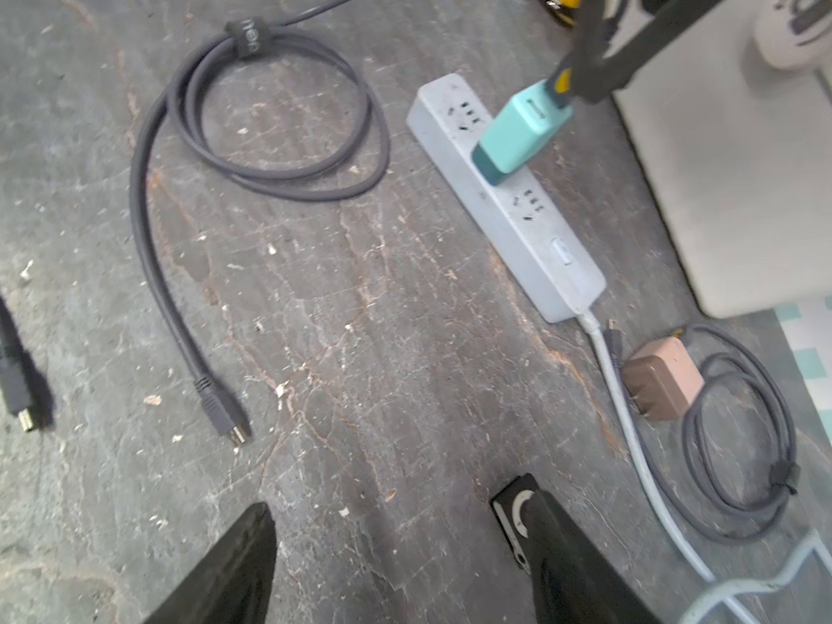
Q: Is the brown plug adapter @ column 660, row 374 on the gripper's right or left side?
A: right
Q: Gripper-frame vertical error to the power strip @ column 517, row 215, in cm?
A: 3.8 centimetres up
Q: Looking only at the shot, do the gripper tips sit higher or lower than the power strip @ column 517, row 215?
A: lower
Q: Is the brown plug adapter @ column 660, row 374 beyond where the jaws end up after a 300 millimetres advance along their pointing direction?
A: no
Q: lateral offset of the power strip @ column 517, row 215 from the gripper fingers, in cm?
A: 7.8 centimetres right
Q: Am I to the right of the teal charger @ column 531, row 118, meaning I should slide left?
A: no
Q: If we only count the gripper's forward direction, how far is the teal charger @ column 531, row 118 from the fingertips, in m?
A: 0.163 metres
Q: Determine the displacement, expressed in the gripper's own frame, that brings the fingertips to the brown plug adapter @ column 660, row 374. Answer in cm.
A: 18.1 centimetres right, 5.6 centimetres down, 15.1 centimetres forward
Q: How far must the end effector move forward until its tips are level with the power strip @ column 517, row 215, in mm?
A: 183 millimetres
